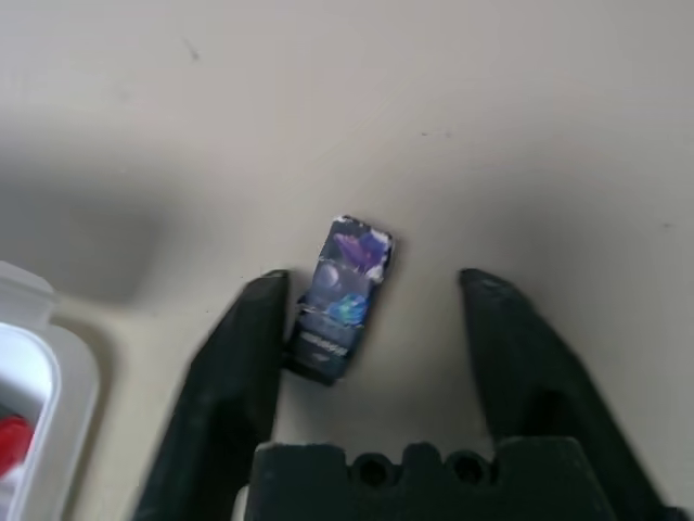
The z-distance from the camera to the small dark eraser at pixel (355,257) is 0.11 metres.
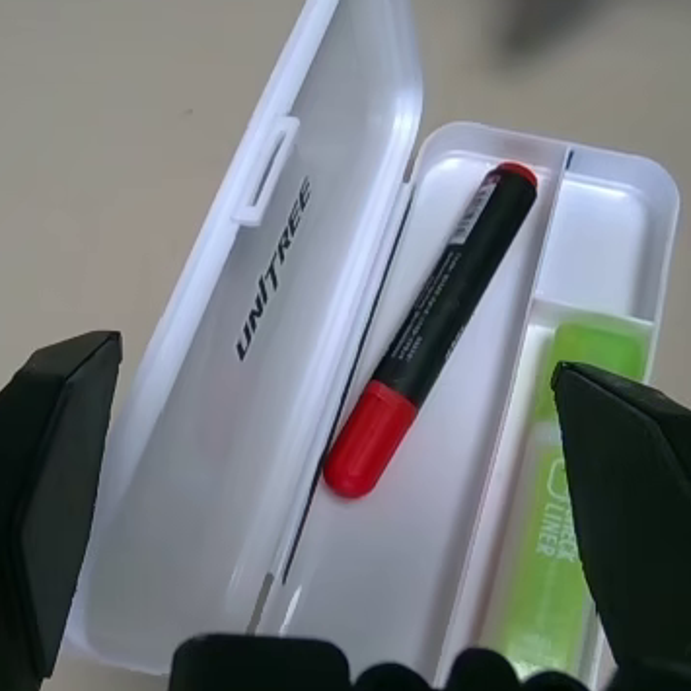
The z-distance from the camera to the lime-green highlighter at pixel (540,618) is 0.20 metres.
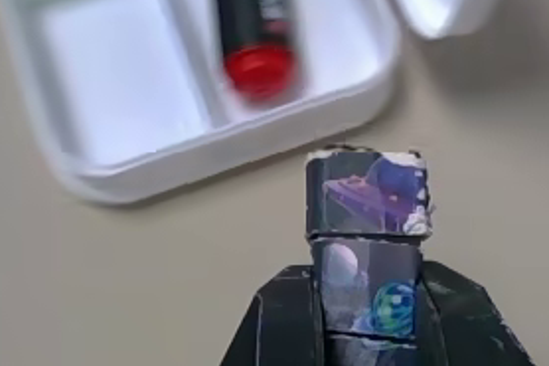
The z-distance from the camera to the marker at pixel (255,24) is 0.18 metres.
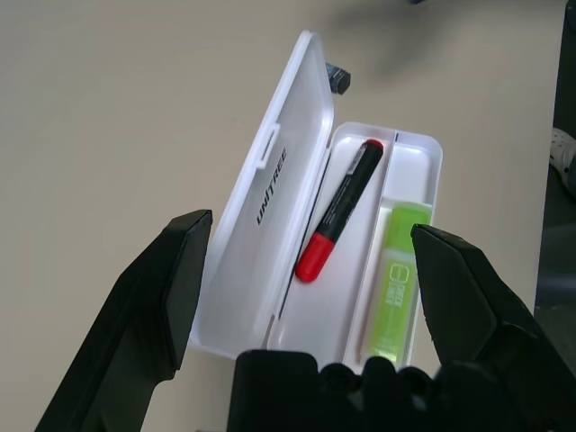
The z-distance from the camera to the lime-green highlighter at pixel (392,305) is 0.22 metres.
